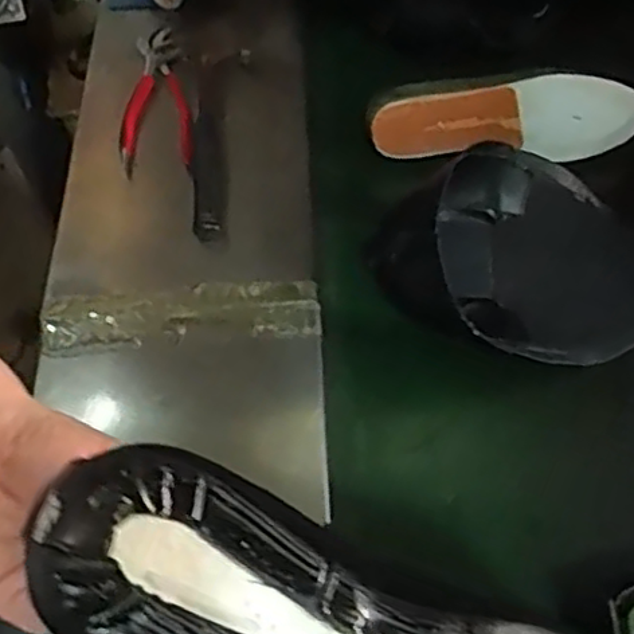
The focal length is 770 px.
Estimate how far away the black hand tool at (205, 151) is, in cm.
70.5
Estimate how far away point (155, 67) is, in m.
0.736
